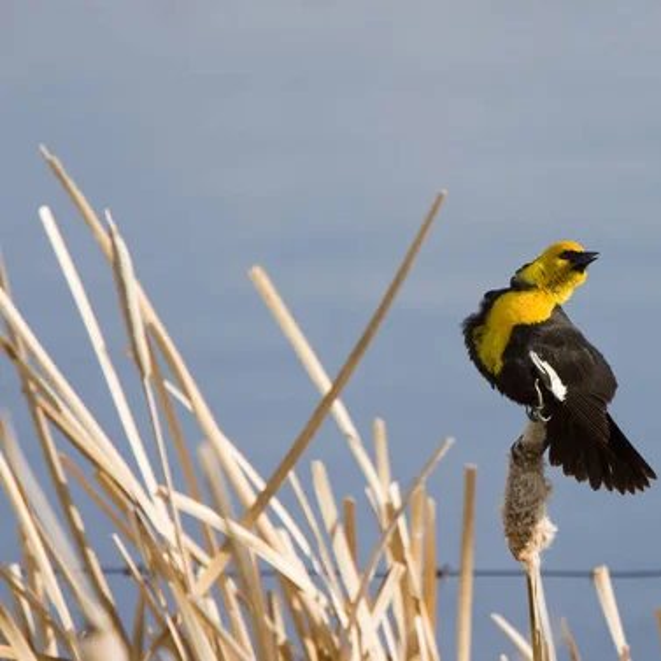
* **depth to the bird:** 1.4 meters
